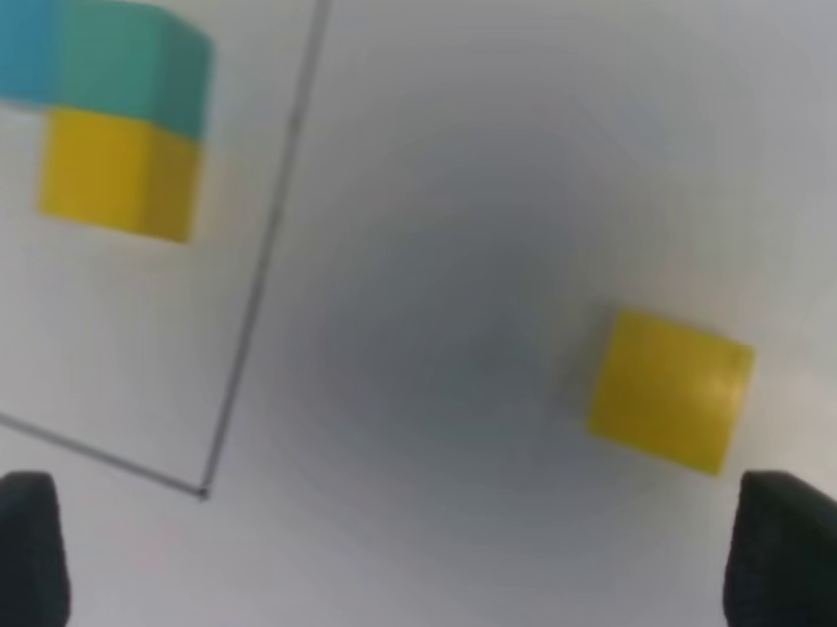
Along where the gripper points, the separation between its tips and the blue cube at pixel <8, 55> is 21.5 centimeters.
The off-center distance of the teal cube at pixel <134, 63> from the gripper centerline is 8.3 centimeters left.
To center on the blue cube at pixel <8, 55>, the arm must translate left.
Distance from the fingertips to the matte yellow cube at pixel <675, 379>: 17.0 centimeters.
